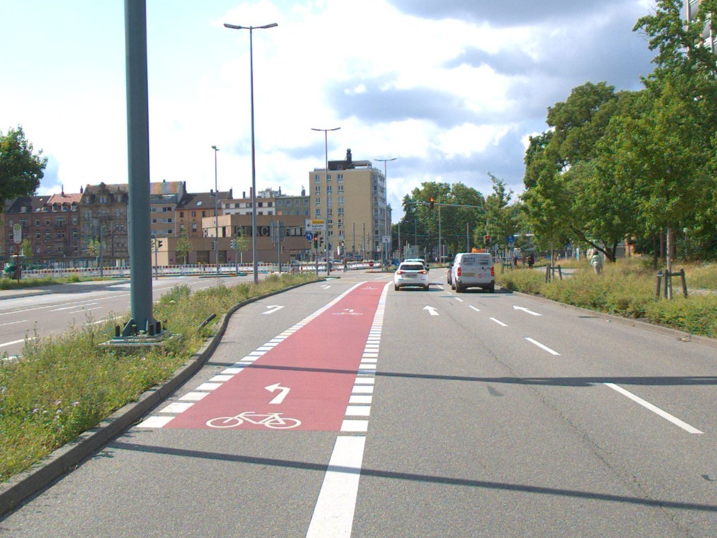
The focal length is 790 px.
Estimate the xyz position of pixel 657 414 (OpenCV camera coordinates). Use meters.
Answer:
(2.96, 1.38, 7.86)

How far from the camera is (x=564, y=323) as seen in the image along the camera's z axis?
19.4m

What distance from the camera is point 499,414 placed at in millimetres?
7873

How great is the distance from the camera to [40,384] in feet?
26.7

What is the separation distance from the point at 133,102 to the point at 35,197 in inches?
1725

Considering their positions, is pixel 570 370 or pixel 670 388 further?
pixel 570 370

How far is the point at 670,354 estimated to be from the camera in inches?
504

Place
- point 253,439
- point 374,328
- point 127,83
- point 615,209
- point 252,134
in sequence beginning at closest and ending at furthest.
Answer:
point 253,439, point 127,83, point 374,328, point 252,134, point 615,209

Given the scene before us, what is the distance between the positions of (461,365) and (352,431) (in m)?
4.79

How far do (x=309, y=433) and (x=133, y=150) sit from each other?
264 inches

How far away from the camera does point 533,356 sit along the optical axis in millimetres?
12686

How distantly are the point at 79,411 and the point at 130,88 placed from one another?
6.65 meters

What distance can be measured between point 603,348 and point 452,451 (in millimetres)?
8188

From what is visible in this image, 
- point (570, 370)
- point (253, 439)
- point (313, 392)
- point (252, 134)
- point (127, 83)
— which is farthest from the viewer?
point (252, 134)

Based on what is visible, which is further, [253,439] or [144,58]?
[144,58]

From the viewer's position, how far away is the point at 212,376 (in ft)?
33.9

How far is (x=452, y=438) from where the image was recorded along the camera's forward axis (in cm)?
684

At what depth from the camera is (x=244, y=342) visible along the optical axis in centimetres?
1473

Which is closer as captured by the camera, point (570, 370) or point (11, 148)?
point (570, 370)

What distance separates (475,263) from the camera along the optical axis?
38.3 meters

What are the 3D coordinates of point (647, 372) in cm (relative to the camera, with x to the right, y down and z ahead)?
(392, 134, 1072)

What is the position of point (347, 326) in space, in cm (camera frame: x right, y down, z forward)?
(-26, 128, 1861)

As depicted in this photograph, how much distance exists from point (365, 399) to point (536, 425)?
206 cm
